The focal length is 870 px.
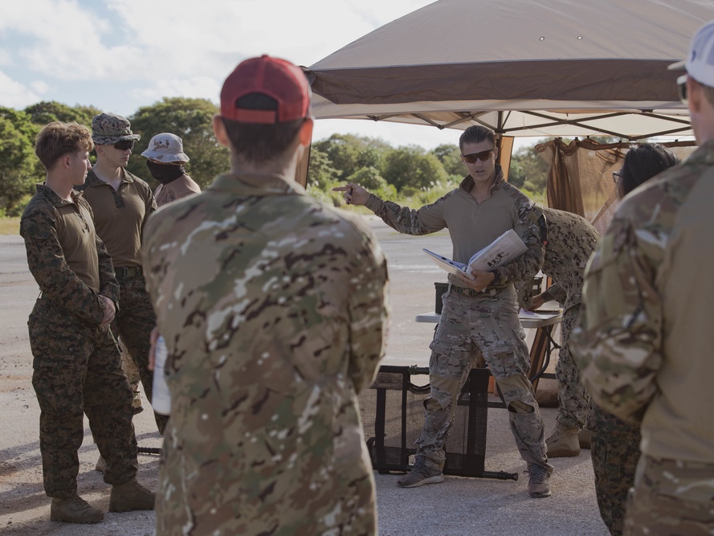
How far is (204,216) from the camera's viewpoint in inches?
79.1

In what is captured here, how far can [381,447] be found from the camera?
5.76 m

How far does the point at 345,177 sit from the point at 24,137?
28.0 m

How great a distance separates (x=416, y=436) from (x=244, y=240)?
405 cm

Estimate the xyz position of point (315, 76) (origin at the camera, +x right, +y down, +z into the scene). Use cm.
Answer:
(-25, -113, 514)

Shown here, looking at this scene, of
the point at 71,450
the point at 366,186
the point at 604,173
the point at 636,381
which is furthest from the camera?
the point at 366,186

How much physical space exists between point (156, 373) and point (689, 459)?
1284mm

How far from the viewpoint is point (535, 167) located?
234 feet

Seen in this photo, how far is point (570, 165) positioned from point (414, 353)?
3043 millimetres

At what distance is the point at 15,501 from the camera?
5028 mm

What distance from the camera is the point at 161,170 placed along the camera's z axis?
566 cm

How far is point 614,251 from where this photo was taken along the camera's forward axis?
6.23 ft

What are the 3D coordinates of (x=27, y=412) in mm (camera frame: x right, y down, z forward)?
(-2637, 1158, 6961)

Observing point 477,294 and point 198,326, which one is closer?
point 198,326

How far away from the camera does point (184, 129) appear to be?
164 feet

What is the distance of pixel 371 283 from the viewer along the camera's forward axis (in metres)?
2.01

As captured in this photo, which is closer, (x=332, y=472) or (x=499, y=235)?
(x=332, y=472)

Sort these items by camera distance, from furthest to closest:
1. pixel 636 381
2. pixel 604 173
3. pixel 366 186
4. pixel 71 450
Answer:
pixel 366 186 > pixel 604 173 > pixel 71 450 > pixel 636 381

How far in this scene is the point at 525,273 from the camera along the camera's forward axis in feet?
16.8

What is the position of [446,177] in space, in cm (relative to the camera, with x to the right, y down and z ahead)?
(641, -653, 6234)

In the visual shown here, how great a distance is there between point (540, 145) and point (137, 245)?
3.96 metres

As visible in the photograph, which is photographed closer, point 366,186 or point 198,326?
point 198,326

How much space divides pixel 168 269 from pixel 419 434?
4.01m
